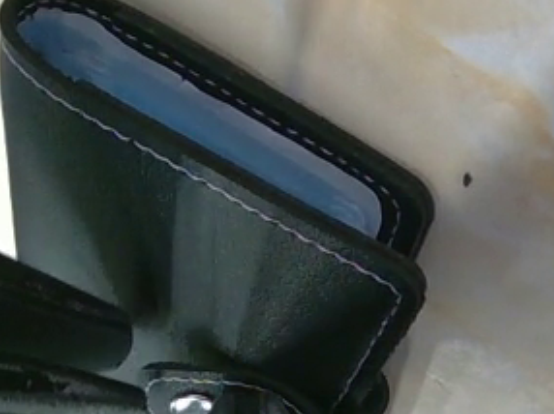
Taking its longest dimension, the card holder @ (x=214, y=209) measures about 7 cm.
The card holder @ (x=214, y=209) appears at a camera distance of 13 cm.
